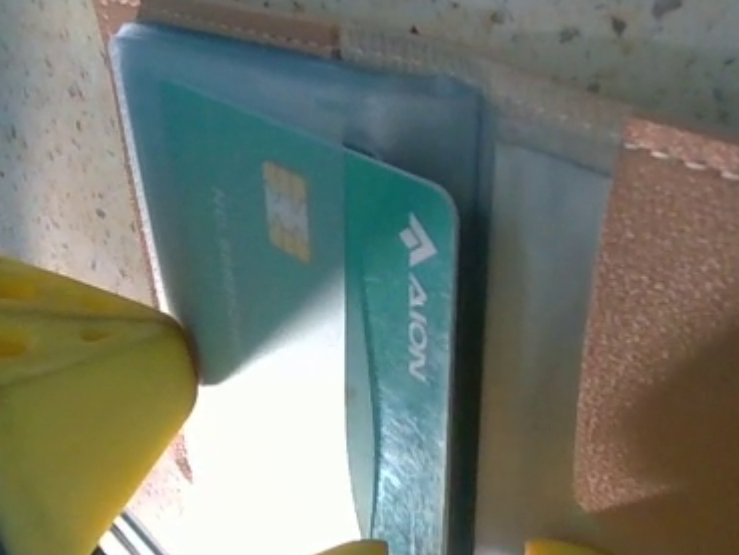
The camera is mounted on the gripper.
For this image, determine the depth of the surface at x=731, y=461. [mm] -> roughly 66mm
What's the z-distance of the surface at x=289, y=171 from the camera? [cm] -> roughly 9.1cm
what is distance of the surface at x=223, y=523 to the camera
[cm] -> roughly 17.0cm
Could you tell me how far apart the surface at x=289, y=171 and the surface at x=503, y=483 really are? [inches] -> roughly 1.7in
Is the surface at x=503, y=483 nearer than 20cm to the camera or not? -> yes
